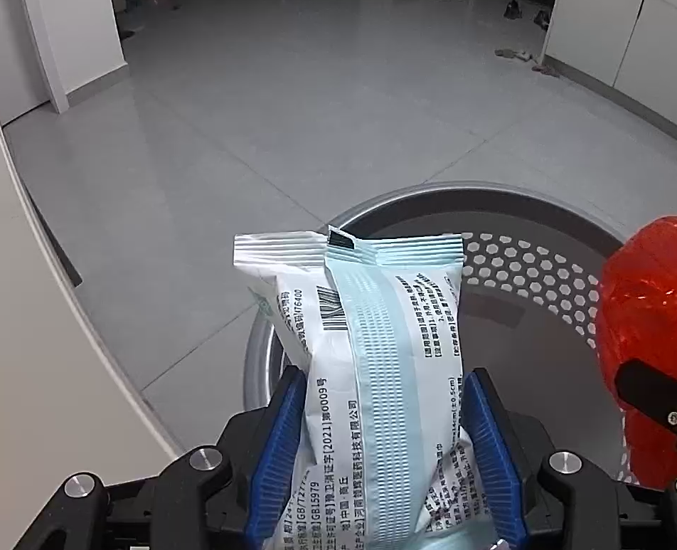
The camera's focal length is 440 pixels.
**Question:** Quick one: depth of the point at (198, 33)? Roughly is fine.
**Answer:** 232 cm.

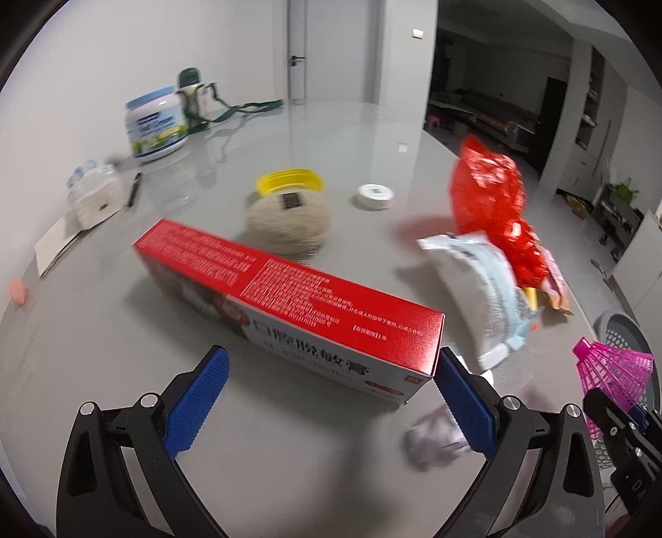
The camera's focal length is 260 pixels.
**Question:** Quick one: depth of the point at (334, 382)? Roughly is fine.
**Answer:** 15 cm.

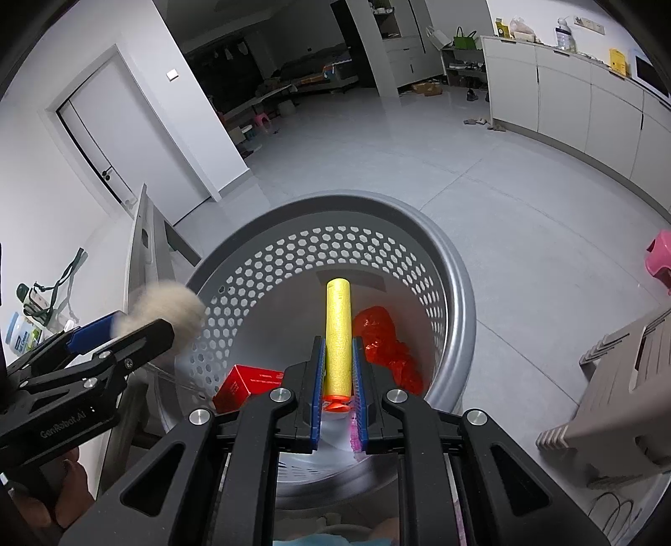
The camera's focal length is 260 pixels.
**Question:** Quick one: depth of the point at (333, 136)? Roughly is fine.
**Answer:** 221 cm.

